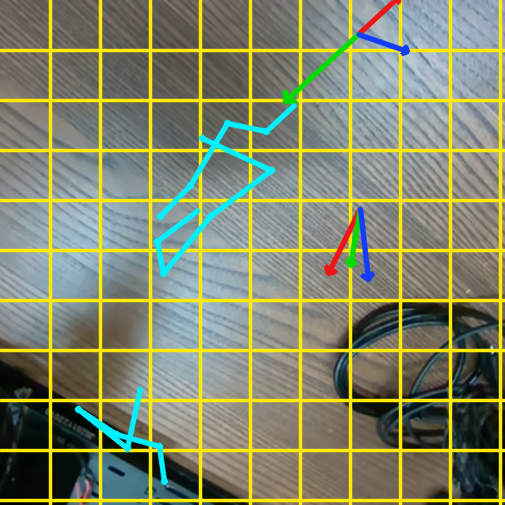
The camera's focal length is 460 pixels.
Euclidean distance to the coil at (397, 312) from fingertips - 254 mm
